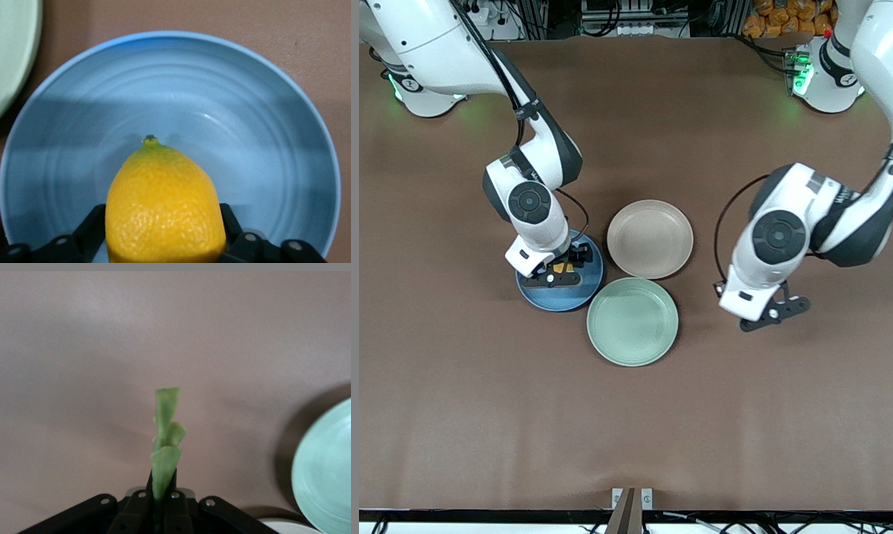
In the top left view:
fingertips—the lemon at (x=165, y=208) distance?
0.081 m
